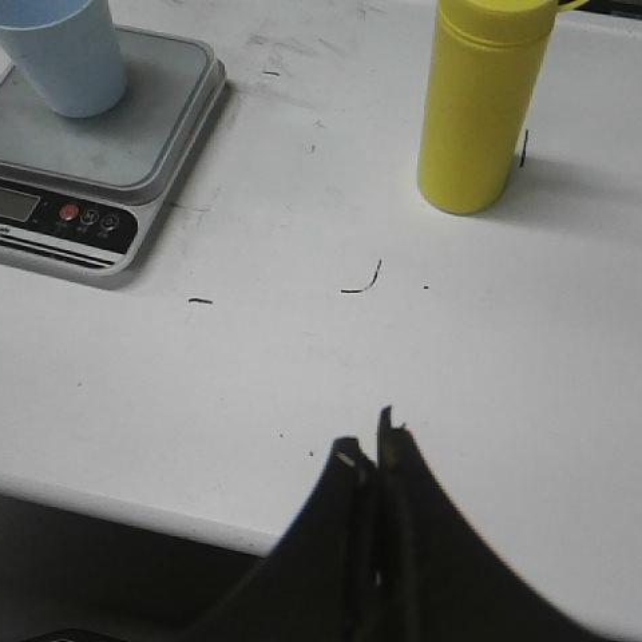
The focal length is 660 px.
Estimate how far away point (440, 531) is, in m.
0.081
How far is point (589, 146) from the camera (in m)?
0.499
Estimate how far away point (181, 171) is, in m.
0.478
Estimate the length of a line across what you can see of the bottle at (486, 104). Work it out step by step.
Actual span ≈ 5.9 cm
Edges: (427, 97), (526, 109)
Span in pixels = √((526 − 427)² + (109 − 97)²) = 100 px
